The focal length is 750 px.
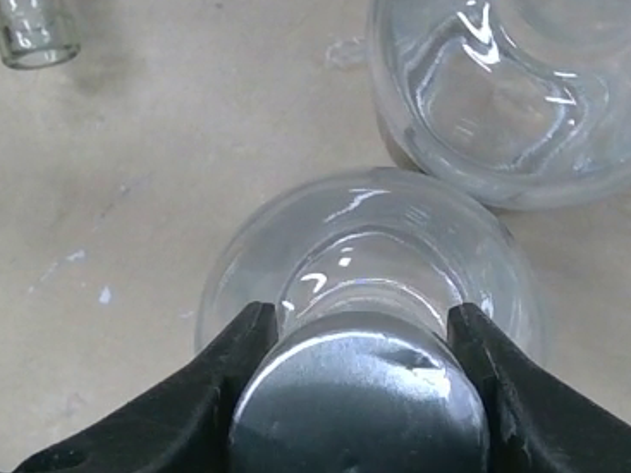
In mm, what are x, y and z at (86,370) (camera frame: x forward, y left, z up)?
(338, 100, -59)

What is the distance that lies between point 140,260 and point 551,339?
0.599ft

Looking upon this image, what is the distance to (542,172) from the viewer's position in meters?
0.184

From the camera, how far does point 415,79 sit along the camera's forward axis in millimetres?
188

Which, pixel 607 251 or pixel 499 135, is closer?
pixel 499 135

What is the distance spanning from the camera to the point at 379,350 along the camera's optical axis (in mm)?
95

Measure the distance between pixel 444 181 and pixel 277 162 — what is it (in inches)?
5.25

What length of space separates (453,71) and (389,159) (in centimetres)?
14.2

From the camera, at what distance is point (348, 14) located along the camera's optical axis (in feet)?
1.067

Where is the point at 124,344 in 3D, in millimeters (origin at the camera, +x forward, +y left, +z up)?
(336, 83, -48)

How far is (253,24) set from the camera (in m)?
0.330

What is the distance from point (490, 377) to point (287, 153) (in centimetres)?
23.6

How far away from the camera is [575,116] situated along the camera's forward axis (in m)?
0.172

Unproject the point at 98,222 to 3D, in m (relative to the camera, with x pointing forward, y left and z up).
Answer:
(0.337, 0.095, 0.006)

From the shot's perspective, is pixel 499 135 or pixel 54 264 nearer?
pixel 499 135

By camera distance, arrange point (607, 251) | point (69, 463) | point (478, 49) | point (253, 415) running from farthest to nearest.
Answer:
point (607, 251) → point (478, 49) → point (253, 415) → point (69, 463)

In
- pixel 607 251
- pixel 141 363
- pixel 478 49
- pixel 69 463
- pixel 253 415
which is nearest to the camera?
pixel 69 463

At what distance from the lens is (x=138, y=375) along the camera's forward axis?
0.335 metres

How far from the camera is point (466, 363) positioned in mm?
112

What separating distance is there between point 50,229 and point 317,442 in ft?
0.894

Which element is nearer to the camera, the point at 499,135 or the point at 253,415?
the point at 253,415

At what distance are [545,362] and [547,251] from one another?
48mm

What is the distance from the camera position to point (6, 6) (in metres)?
0.294
